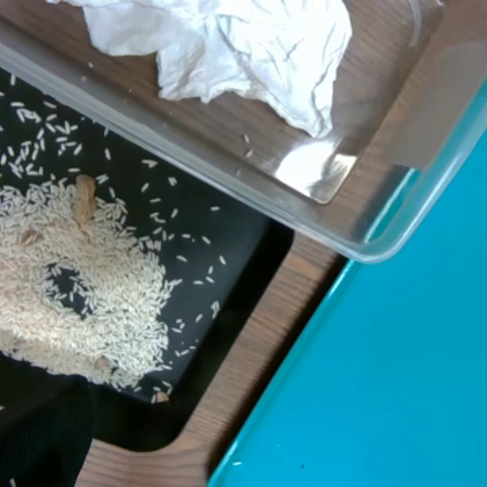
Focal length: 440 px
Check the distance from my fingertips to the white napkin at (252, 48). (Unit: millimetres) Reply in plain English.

It measures 227 millimeters.

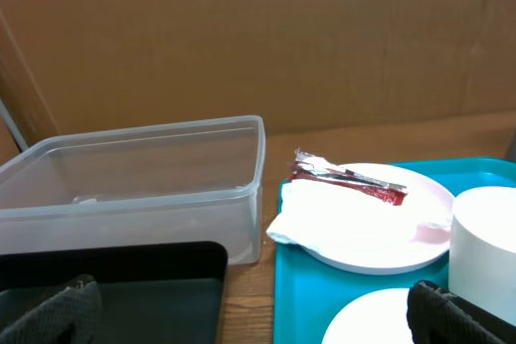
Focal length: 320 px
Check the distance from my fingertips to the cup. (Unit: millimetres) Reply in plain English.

It measures 236 millimeters.

